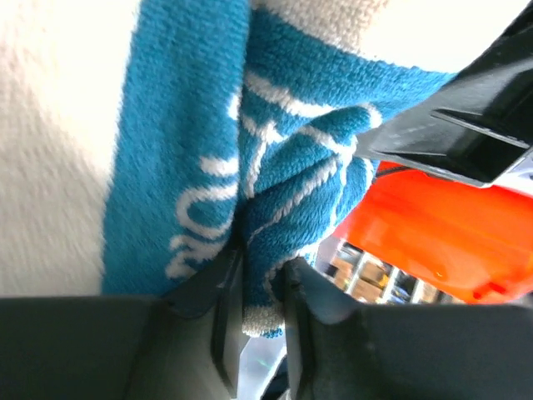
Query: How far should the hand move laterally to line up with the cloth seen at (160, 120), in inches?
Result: 1.2 inches left
